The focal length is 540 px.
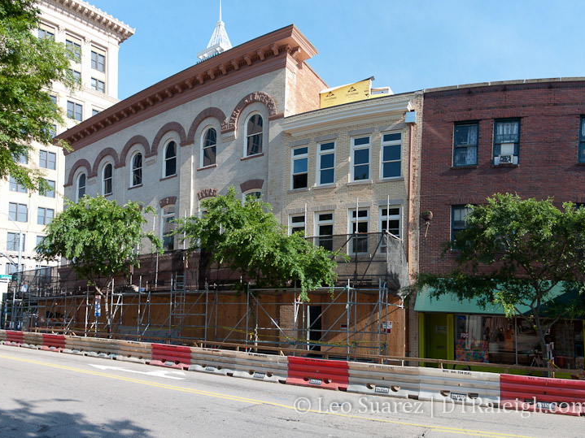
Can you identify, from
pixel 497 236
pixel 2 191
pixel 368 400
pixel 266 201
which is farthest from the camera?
pixel 2 191

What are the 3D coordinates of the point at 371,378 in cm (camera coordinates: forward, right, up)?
(1306, 190, -383)

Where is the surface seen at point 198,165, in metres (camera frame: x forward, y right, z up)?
(27.55, -4.80, 2.73)

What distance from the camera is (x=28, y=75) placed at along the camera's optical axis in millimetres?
14636

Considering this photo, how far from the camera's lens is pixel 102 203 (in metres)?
25.5

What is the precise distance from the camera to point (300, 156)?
77.7ft

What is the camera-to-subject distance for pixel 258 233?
18054 mm

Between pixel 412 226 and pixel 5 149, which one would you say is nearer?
pixel 5 149

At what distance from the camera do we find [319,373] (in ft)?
45.6

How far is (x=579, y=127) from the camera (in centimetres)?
1967

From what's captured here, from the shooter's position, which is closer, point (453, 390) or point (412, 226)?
point (453, 390)

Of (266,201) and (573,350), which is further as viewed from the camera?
(266,201)

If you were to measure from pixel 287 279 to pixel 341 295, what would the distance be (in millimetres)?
2751

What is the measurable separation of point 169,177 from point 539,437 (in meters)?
23.5

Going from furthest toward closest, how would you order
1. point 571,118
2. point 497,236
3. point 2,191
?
1. point 2,191
2. point 571,118
3. point 497,236

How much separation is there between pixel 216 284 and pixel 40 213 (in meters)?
41.7

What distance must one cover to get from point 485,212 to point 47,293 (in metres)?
27.9

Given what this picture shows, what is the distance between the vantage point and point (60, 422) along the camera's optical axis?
8657 millimetres

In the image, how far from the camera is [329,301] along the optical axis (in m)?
21.4

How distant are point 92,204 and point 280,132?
9.42 metres

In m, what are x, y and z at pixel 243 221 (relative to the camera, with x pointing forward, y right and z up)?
(18.88, -1.70, -0.08)

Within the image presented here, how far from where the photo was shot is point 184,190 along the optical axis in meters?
27.9

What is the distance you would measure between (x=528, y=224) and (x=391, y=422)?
853cm
